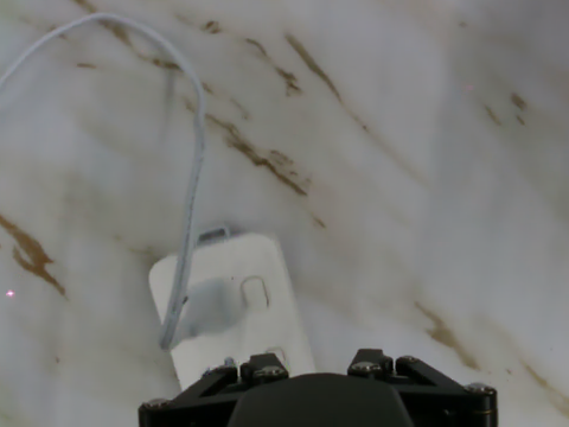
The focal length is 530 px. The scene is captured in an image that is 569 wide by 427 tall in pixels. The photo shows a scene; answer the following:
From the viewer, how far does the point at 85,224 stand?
337mm

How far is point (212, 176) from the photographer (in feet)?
1.080

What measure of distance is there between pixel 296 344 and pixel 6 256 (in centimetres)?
18.7

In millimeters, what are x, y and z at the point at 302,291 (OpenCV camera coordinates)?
(11, 48, 330)

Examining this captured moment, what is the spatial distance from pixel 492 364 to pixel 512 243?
76 mm

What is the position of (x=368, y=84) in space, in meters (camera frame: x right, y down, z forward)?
(0.050, -0.077, 0.318)

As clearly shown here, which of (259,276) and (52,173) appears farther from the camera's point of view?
(52,173)

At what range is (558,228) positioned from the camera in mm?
315

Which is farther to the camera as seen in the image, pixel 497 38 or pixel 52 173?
pixel 52 173

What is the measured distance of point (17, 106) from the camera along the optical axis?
334 mm

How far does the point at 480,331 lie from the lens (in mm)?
323

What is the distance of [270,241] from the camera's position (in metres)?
0.304

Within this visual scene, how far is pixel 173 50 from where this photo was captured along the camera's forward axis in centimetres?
31.7

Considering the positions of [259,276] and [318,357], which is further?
[318,357]

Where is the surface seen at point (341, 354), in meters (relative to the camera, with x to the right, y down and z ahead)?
(0.036, 0.088, 0.331)

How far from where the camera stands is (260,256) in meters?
0.304

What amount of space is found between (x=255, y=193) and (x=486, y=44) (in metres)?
0.164

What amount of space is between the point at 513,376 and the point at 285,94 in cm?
22.3

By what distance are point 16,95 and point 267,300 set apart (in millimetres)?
194

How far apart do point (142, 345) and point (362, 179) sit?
17.0cm

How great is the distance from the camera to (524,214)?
31.6cm
